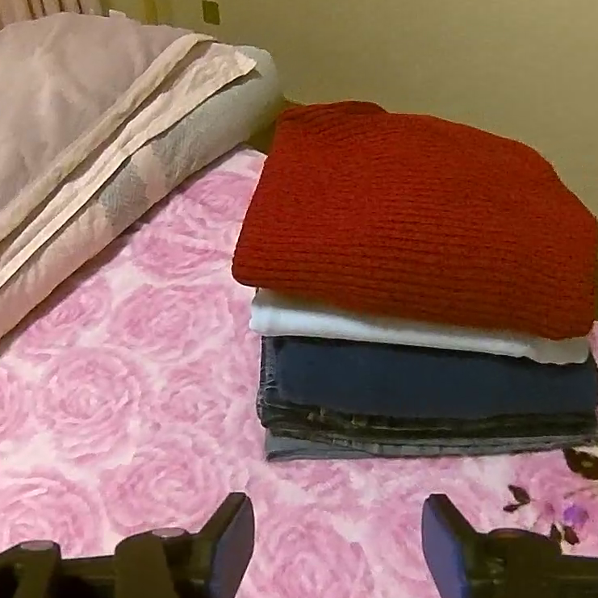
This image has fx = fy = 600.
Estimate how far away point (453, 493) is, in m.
0.523
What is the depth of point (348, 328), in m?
0.443
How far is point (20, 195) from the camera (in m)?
0.593
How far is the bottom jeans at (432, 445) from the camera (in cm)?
57.3
